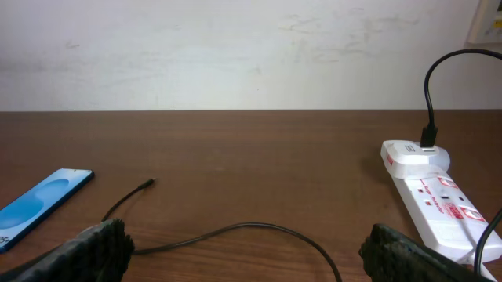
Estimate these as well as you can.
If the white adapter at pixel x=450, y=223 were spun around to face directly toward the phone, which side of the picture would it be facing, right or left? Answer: Left.
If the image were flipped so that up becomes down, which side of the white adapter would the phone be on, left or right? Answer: Left.
